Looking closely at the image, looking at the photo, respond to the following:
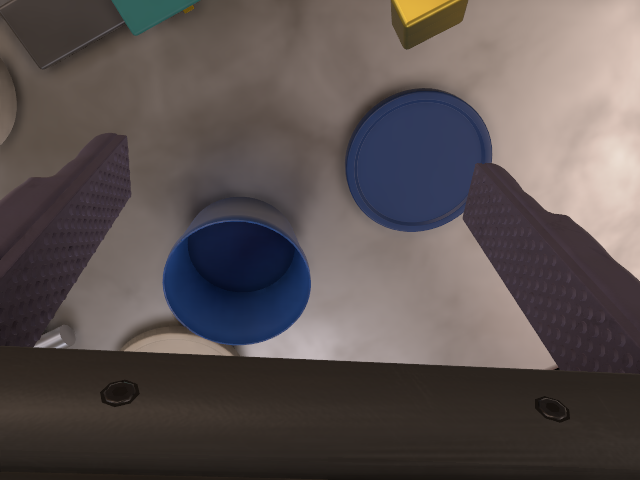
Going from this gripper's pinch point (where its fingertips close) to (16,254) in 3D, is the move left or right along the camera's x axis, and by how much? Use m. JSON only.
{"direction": "left", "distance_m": 0.060}

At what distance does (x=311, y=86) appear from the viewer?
327mm

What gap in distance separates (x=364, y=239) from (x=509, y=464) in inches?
12.31

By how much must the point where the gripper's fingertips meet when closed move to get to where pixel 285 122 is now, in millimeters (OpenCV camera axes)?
(-15, -49, 129)

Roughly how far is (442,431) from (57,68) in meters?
0.317

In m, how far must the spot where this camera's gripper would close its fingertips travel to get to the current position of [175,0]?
0.131

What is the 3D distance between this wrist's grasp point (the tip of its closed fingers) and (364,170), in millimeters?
146

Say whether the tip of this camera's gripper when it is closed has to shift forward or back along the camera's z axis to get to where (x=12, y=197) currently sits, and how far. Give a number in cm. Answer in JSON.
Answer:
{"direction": "back", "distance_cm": 6.6}

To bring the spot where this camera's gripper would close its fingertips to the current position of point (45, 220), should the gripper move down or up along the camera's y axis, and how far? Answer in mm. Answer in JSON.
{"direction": "down", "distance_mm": 18}

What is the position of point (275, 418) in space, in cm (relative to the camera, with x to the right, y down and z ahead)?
(-0.6, 2.3, 6.9)

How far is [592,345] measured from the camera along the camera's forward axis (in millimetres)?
126

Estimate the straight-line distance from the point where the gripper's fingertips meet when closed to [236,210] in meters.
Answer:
0.125

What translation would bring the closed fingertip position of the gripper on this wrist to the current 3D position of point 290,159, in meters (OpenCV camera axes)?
(-0.013, -0.028, 0.140)

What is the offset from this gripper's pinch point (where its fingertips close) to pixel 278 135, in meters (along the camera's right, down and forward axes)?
(-0.020, -0.042, 0.133)

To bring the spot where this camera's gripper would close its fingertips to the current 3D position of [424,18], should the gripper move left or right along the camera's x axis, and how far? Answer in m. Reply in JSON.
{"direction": "right", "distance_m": 0.047}

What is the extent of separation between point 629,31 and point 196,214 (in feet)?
0.953

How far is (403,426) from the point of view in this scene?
7.0 centimetres

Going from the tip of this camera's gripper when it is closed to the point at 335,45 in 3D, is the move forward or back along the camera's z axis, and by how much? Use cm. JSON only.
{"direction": "forward", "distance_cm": 11.1}

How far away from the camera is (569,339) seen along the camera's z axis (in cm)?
13.5

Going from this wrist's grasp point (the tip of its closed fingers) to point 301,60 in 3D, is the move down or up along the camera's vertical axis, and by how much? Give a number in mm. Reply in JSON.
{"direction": "up", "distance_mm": 82}
